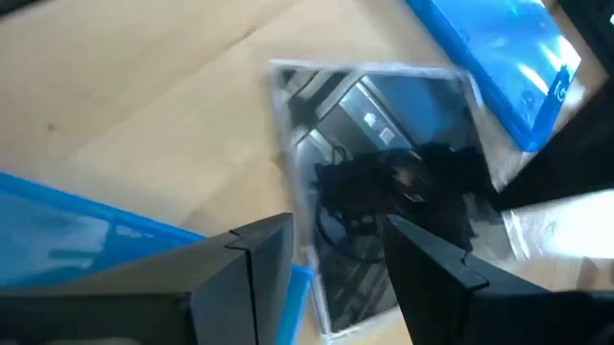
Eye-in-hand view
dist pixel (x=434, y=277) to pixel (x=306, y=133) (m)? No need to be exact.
around 0.09 metres

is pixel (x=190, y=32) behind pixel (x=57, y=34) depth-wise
yes

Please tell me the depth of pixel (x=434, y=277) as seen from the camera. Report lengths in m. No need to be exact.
around 0.07 metres

